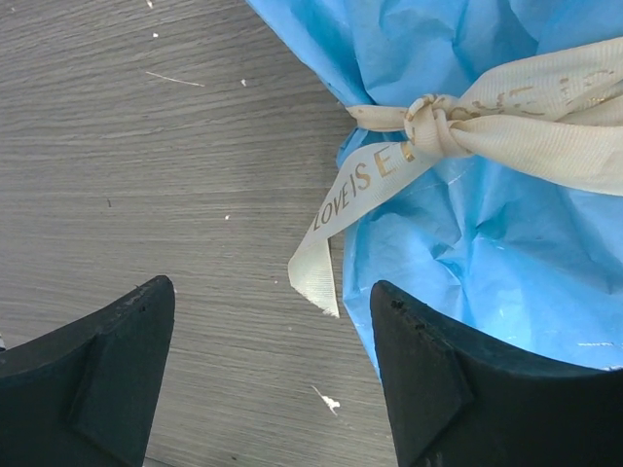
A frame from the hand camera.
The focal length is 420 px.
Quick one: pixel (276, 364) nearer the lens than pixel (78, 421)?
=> no
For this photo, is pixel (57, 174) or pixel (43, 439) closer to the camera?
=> pixel (43, 439)
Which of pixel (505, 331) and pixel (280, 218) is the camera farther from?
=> pixel (280, 218)
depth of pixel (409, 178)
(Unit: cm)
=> 14.4 cm
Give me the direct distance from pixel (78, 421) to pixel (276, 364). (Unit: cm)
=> 19.0 cm
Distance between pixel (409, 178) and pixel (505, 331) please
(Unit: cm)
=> 6.7 cm
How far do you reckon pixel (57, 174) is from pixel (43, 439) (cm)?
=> 25.1 cm
